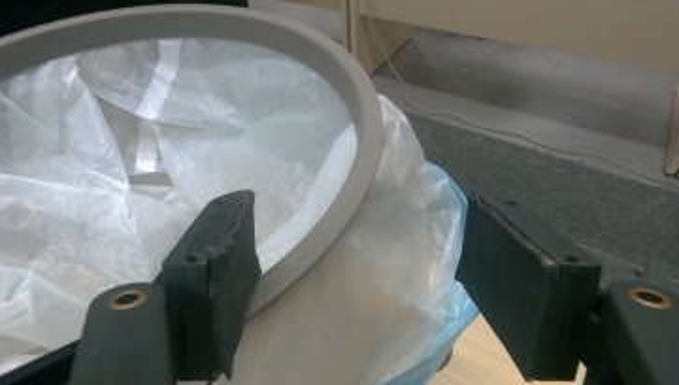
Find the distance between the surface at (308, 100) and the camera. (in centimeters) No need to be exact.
I'd estimate 20 centimeters.
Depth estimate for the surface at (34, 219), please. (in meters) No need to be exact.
Approximately 0.18 meters.
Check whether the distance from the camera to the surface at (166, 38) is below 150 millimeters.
No.
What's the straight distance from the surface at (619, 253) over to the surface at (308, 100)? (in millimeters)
Straight line: 1257 millimeters.
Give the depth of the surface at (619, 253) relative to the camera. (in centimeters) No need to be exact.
It's about 116 centimeters away.
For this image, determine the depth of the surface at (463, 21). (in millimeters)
Looks like 1398 millimeters.
